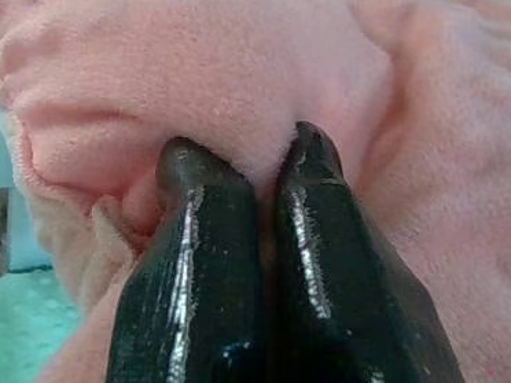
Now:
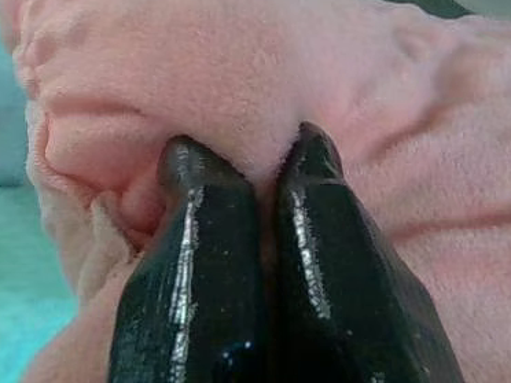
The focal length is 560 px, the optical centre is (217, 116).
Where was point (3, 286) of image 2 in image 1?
out of view
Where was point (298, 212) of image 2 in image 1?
on the gripper
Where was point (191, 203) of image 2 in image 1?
on the gripper
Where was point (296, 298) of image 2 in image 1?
on the gripper
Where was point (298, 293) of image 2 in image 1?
on the gripper
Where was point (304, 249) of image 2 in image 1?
on the gripper
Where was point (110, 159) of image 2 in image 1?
moved
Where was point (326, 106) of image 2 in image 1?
moved
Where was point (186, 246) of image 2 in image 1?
on the gripper
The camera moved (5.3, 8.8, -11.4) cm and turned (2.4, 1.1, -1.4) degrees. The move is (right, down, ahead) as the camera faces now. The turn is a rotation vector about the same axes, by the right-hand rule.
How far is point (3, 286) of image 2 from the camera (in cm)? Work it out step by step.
Same point in image 1: out of view, so can't triangulate
Depth by eye ≈ 53.5 cm
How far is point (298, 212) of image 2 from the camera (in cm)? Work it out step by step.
Same point in image 1: it moves with the camera, so can't triangulate
Depth by eye ≈ 7.2 cm
